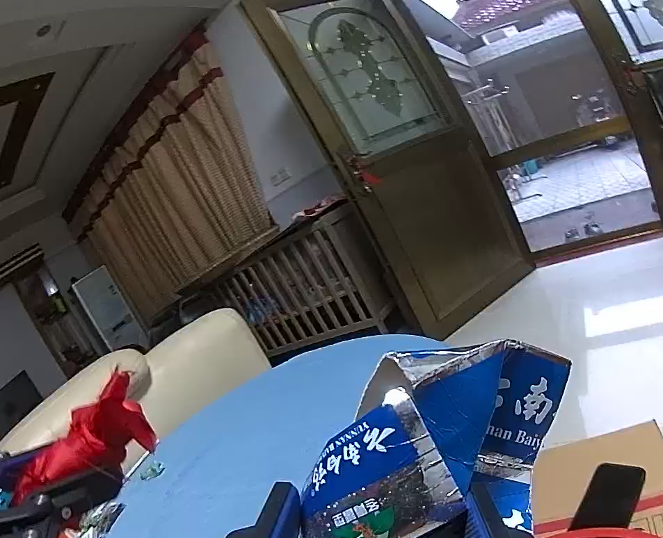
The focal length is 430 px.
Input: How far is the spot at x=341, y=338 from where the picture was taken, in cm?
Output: 259.0cm
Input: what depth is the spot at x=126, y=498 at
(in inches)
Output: 28.0in
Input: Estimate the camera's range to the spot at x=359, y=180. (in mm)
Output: 2016mm
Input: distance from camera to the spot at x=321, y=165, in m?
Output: 2.977m
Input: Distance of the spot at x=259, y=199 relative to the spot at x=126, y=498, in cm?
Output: 278.7cm
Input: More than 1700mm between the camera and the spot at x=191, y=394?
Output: Nope
